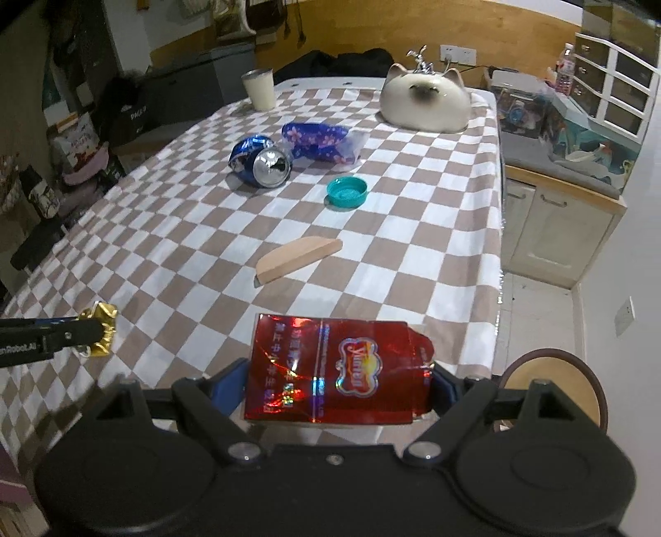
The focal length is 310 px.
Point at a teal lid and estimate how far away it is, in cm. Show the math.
Location: (347, 191)
Endpoints: (326, 192), (368, 192)
Span in the image = 368 − 326 = 42 px
True span ≈ 5.2 cm
Depth = focal length × true span ÷ span in the image = 310 × 5.2 ÷ 42 = 38.4 cm
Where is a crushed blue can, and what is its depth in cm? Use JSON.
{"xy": [260, 163], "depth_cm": 37.5}
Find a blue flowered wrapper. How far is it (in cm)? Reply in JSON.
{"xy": [320, 143], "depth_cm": 39.3}
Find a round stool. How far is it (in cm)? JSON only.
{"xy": [578, 388], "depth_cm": 41.9}
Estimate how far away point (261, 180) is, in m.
0.39
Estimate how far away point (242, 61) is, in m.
1.26
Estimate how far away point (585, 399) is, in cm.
40.1
